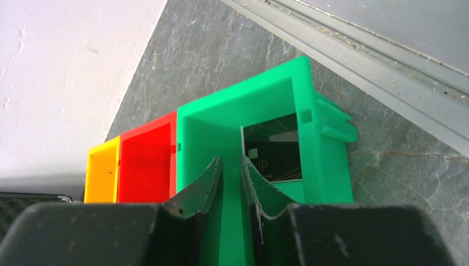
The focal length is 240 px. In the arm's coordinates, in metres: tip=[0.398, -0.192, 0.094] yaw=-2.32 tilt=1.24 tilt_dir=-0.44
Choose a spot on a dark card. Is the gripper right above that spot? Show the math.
Dark card: at (274, 152)
Spot straight below the gripper: (285, 168)
Error right in the picture ~ -0.009 m
Error up in the picture ~ 0.014 m
Picture right, in the arm's axes = (cos(yaw), sin(yaw)) = (cos(-2.32), sin(-2.32)) = (-0.681, -0.732)
Picture up, in the arm's axes = (-sin(yaw), cos(yaw)) = (0.732, -0.681)
Move = error right * picture right + error up * picture up = -0.009 * (-0.681, -0.732) + 0.014 * (0.732, -0.681) = (0.016, -0.003) m
Goal = tip + move = (0.398, -0.192) + (0.016, -0.003) = (0.414, -0.195) m
Distance to move = sqrt(0.016**2 + (-0.003)**2) = 0.016 m
Lined up (within 0.02 m)? 0.016 < 0.02, so yes
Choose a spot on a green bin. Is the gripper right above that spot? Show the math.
Green bin: at (326, 160)
Spot straight below the gripper: (285, 168)
Error right in the picture ~ 0.052 m
Error up in the picture ~ -0.002 m
Picture right, in the arm's axes = (cos(yaw), sin(yaw)) = (cos(-2.32), sin(-2.32)) = (-0.681, -0.732)
Picture up, in the arm's axes = (-sin(yaw), cos(yaw)) = (0.732, -0.681)
Move = error right * picture right + error up * picture up = 0.052 * (-0.681, -0.732) + (-0.002) * (0.732, -0.681) = (-0.037, -0.037) m
Goal = tip + move = (0.398, -0.192) + (-0.037, -0.037) = (0.361, -0.229) m
Distance to move = sqrt((-0.037)**2 + (-0.037)**2) = 0.052 m
Lined up (within 0.02 m)? 0.052 >= 0.02, so no
